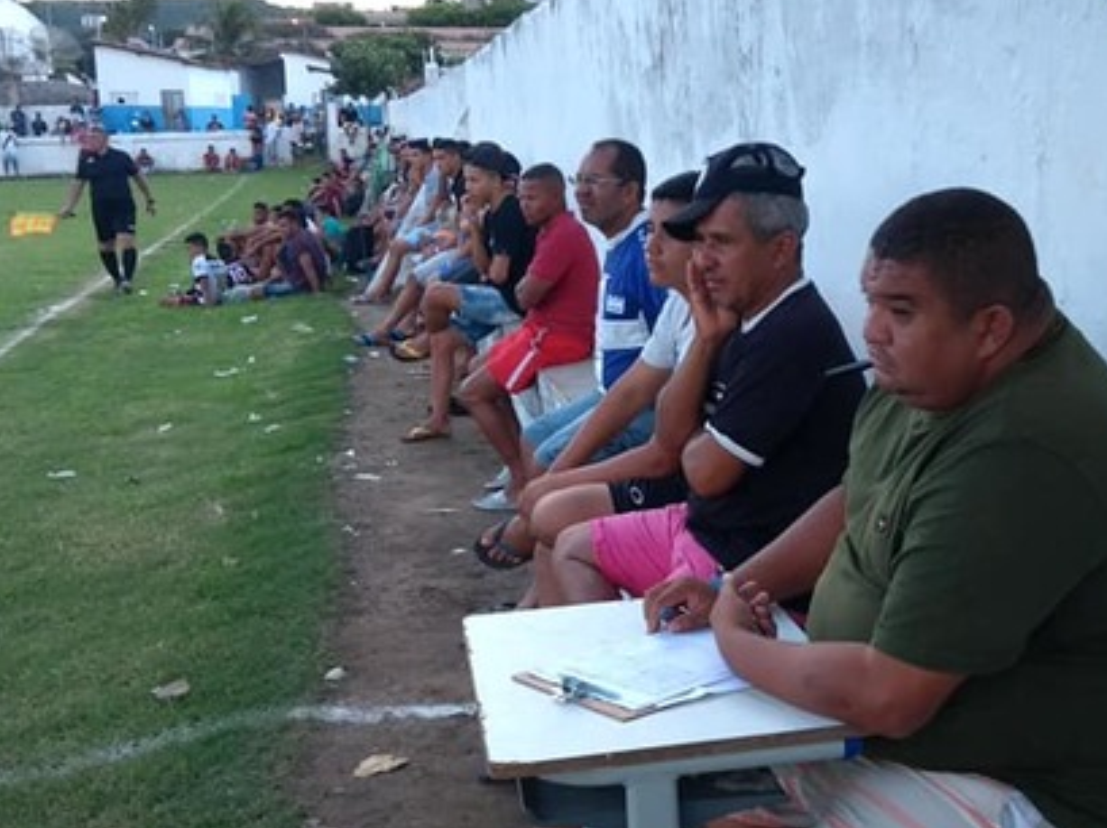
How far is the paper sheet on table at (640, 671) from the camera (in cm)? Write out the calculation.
Edges: (544, 690), (719, 650)
True size ≈ 30.1 cm
Apparent size = √((719 − 544)² + (690 − 650)²) = 180 px
Focal length ≈ 1550 px
Distance = focal length × true size / apparent size = 1550 × 30.1 / 180 = 259.2 cm
